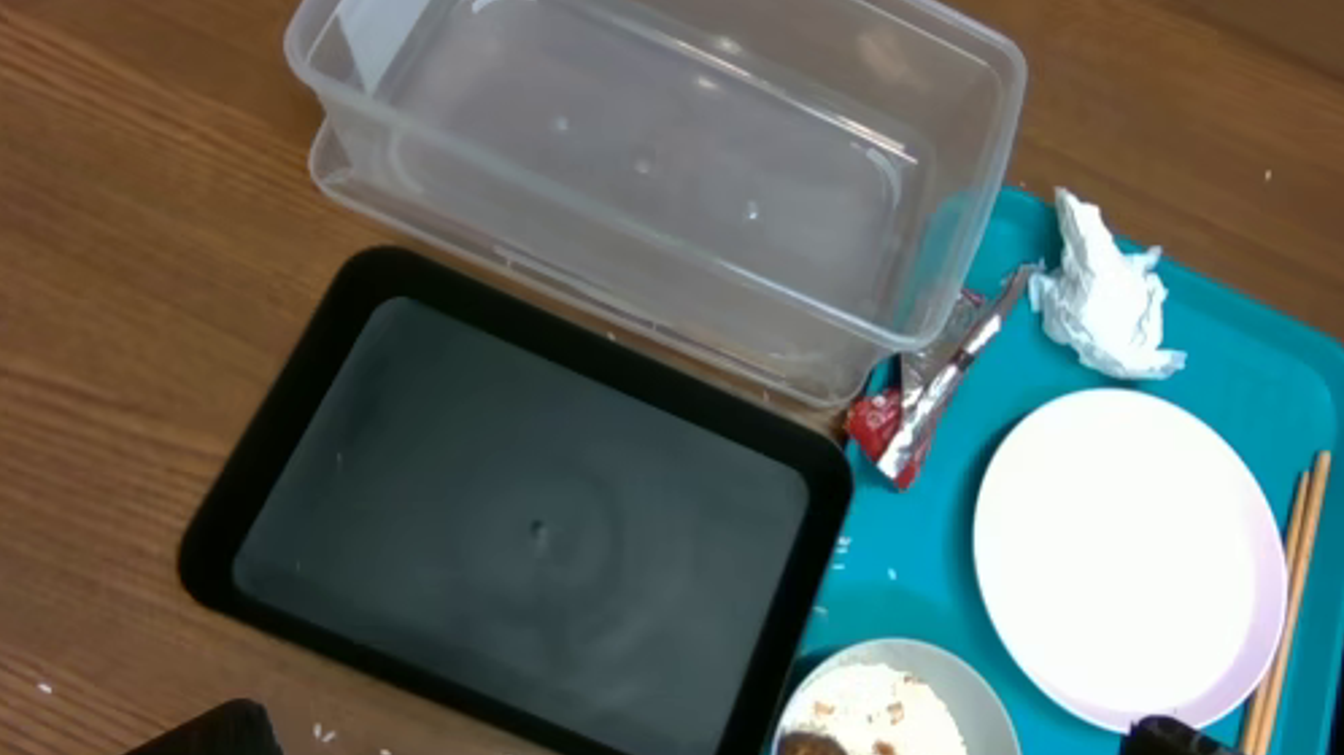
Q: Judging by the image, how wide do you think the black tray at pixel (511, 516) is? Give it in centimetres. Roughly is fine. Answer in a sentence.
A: The span of the black tray at pixel (511, 516) from edge to edge is 19 cm.
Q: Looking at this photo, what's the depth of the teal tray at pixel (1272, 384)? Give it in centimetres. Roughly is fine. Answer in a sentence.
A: The image puts the teal tray at pixel (1272, 384) at a depth of 54 cm.
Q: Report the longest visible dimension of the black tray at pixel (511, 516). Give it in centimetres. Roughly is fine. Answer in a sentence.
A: Tip to tip, the black tray at pixel (511, 516) measures about 28 cm.
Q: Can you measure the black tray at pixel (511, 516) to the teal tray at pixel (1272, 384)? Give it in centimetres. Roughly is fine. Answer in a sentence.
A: The estimated distance from the teal tray at pixel (1272, 384) to the black tray at pixel (511, 516) is 46 cm.
